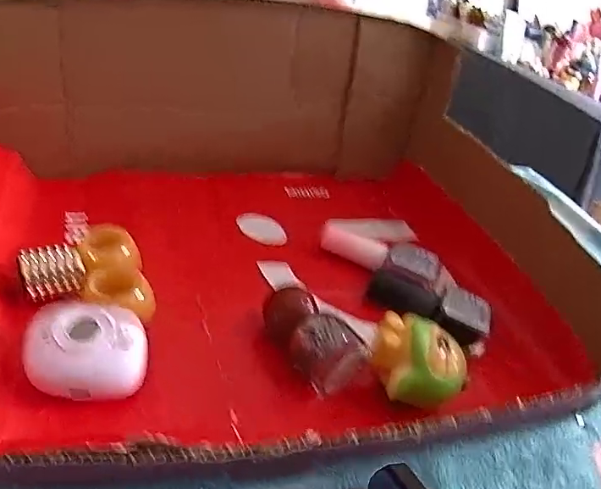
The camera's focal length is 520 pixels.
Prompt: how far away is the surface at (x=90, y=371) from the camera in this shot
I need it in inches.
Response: Estimated at 7.4 in.

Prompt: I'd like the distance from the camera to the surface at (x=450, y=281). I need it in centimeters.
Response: Somewhere near 34.7 cm.

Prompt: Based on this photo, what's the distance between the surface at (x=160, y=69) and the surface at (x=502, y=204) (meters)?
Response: roughly 0.249 m

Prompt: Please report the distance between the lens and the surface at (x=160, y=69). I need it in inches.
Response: That's 13.3 in.

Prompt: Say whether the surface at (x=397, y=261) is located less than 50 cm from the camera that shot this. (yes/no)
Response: yes

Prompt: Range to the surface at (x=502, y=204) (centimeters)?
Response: About 34.3 cm from the camera.

